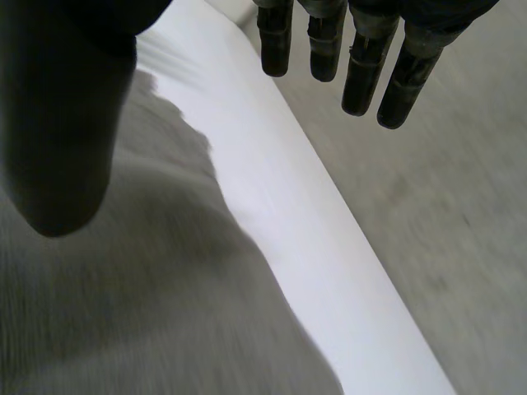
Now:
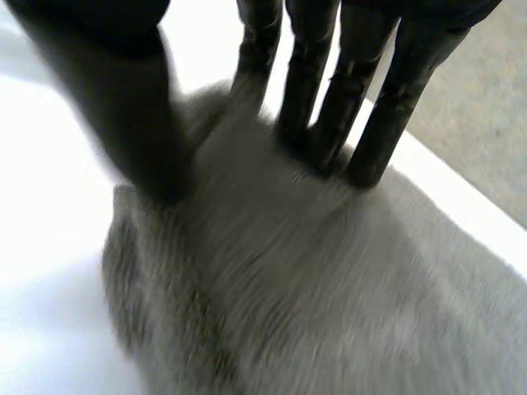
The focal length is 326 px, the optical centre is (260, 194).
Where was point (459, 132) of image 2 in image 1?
[310, 90]
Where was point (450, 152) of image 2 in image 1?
[299, 106]
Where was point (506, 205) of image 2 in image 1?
[326, 159]
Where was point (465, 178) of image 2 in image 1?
[305, 132]
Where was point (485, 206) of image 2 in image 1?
[310, 157]
